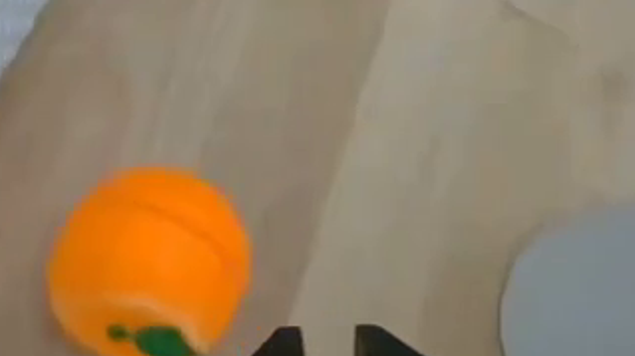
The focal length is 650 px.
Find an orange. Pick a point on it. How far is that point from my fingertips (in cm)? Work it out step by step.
Where the fingertips would meet: pixel (324, 351), depth ≈ 10.9 cm
Orange: pixel (148, 269), depth ≈ 15.6 cm
Ahead = object depth − fingertip depth = 15.6 − 10.9 = 4.7 cm
Right of the fingertips ≈ -3.8 cm
Down from the fingertips ≈ -1.2 cm
Total distance = √(ahead² + right² + down²) = √(4.7² + (-3.8)² + (-1.2)²) = 6.2 cm
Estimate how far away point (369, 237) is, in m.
0.230
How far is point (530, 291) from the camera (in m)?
0.231
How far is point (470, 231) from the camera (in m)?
0.245
